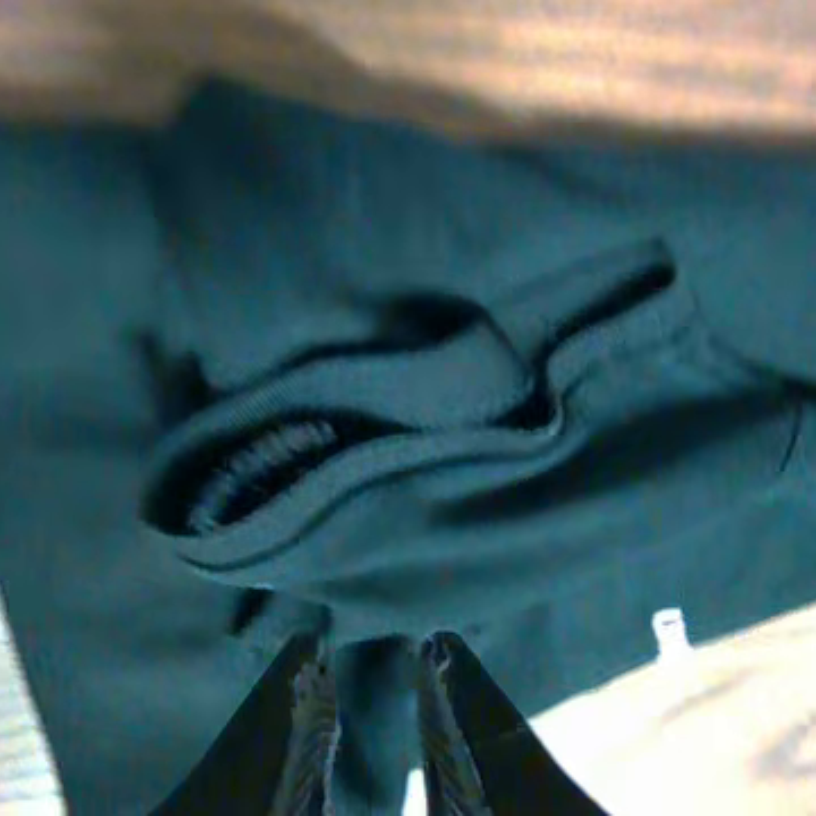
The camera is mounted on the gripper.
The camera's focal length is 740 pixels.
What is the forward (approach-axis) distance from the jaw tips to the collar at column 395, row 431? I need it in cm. About 11.3 cm.
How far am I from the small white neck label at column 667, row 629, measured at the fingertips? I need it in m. 0.198 m away.
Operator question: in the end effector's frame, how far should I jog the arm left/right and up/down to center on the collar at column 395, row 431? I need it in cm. To line the gripper up with the collar at column 395, row 431 in its own frame, it should move 0.5 cm to the right and 2.5 cm down.
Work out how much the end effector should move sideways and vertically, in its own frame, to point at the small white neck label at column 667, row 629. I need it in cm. It's 10.3 cm to the right and 11.1 cm down in the gripper's frame.
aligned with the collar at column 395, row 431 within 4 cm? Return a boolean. true
